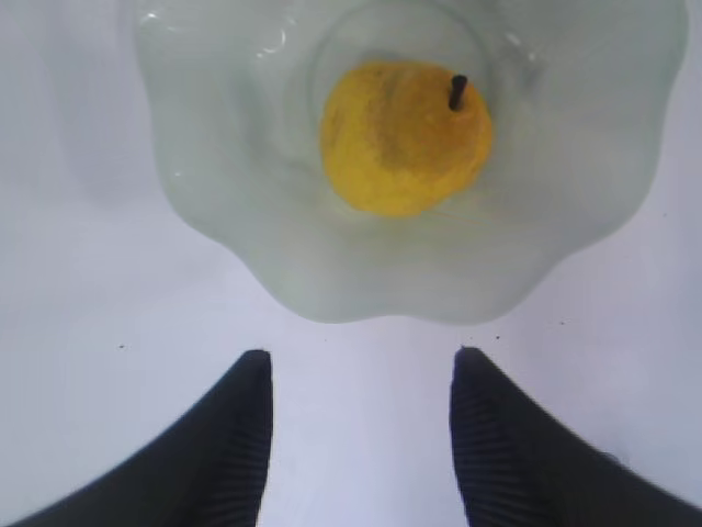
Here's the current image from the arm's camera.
Estimate the camera's range to the point at column 513, row 85. (Unit: meters)
Around 0.262 meters.
Quick one: depth of the point at column 123, row 374 (meters)?
Around 0.289 meters.
From this vantage point, how far off is the point at column 224, row 189 (meters)?
Around 0.242 meters.
Checking: how far is the point at column 420, row 82 from my camera right now (meters)?
Around 0.188 meters.
What's the depth of the point at column 625, row 82 in this frame (meters)?
Around 0.224 meters.
How far is the point at column 612, row 149 from me, looking through this camera (meters)?
Around 0.226 meters.
What's the depth of the point at column 456, row 237 in this frame (meters)?
Around 0.260 meters.
